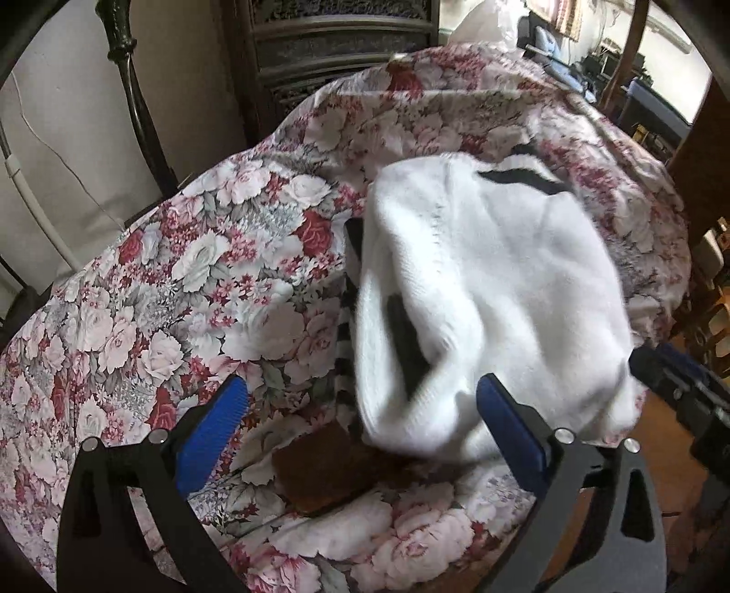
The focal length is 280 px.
[request] Report the depth value at point (x=176, y=165). Use cm.
[reply] About 62.8 cm.
[request] Please compute the straight-line distance between point (x=192, y=314) and point (x=423, y=205). Use cm.
[reply] My estimate is 31.0 cm.
[request] I'd like the distance from the camera to point (x=289, y=158). Use cm.
[reply] 43.0 cm, roughly.
[request] What is the true 3D distance from point (x=289, y=158) to point (x=398, y=285)? Use cm.
[reply] Around 40.2 cm.
[request] Looking at this photo, what's the depth of point (x=591, y=244)? Use cm.
[reply] About 13.2 cm.
